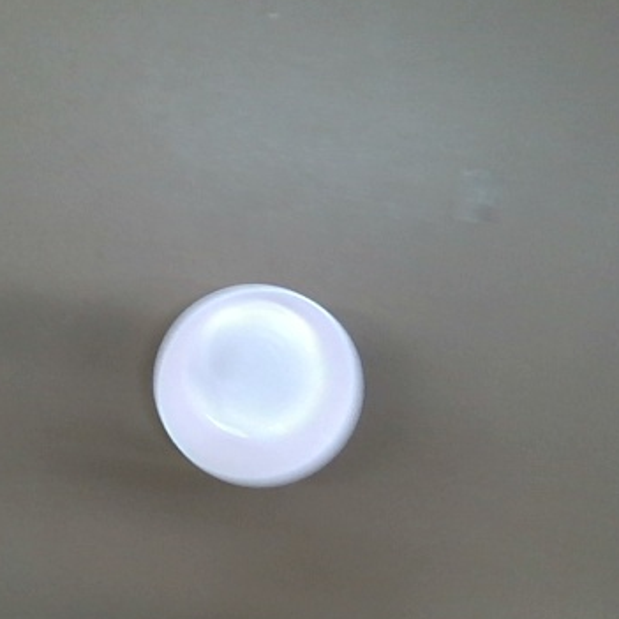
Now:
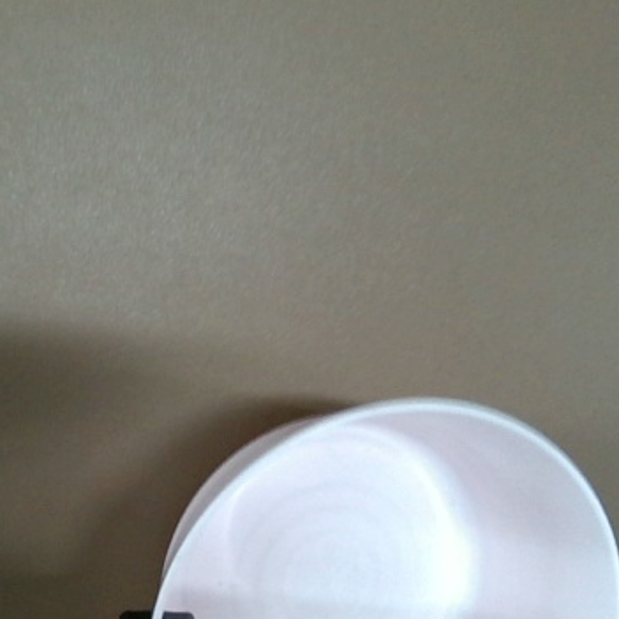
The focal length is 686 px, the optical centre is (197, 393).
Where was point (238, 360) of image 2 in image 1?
[234, 240]
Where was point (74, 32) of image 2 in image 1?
[169, 105]
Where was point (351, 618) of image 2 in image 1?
[284, 360]
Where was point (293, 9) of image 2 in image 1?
[259, 89]
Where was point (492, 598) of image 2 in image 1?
[346, 353]
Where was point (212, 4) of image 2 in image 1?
[224, 90]
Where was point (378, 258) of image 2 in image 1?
[299, 195]
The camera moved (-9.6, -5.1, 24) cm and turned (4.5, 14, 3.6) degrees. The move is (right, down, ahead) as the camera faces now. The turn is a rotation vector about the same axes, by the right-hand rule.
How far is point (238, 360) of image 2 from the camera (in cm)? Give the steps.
In image 1: (234, 240)
Lens distortion: small
Corrected for the turn = (234, 240) rotated by (-4.5, -14, -3.6) degrees = (57, 297)
Parallax in x = 57 - 238 = -181 px
Pixels from centre = 57 - 197 = -140 px
Depth = (focal length * move right - pixels from centre * move ahead) / parallax = (686 * (-9.6) - (-140) * 24) / (-181) = (-6585.6 - (-3360)) / (-181) = -3225.6 / (-181) = 17.8 cm
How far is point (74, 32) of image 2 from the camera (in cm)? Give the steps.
In image 1: (169, 105)
Lens distortion: small
Corrected for the turn = (169, 105) rotated by (-4.5, -14, -3.6) degrees = (-18, 163)
Parallax in y = 163 - 32 = 131 px
Pixels from centre = 163 - 393 = -230 px
Depth = (focal length * move down - pixels from centre * move ahead) / parallax = (686 * (-5.1) - (-230) * 24) / 131 = (-3498.6 - (-5520)) / 131 = 2021.4 / 131 = 15.4 cm
